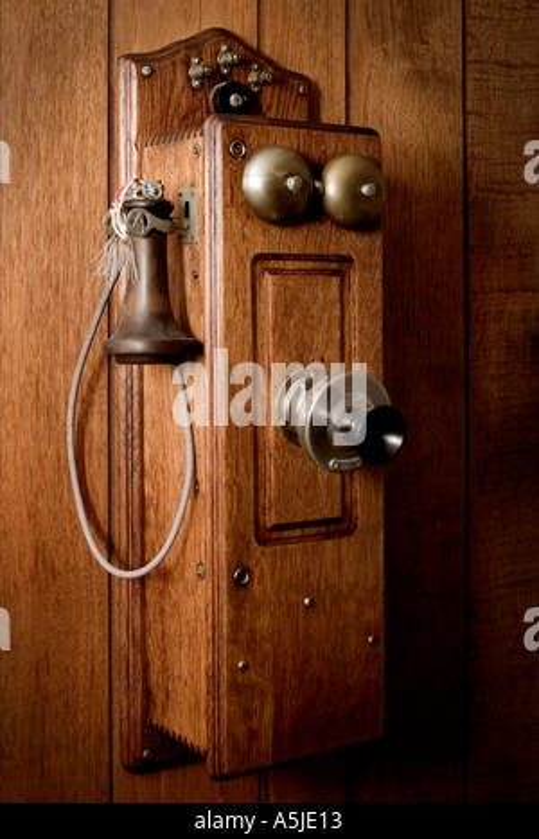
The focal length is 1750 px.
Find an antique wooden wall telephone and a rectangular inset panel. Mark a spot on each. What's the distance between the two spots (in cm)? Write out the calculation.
Antique wooden wall telephone: pixel (290, 471), depth ≈ 149.9 cm
Rectangular inset panel: pixel (286, 347), depth ≈ 149.2 cm
Gap in the image plane ≈ 10.6 cm
Depth gap = 149.9 - 149.2 = 0.7 cm
Total distance = √(gap in the image plane² + depth gap²) = √(10.6² + 0.7²) = 10.6 cm
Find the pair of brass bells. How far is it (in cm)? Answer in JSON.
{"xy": [299, 187], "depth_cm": 146.2}
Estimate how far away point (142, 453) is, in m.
1.60
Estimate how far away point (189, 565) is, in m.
1.53
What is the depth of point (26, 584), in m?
1.60
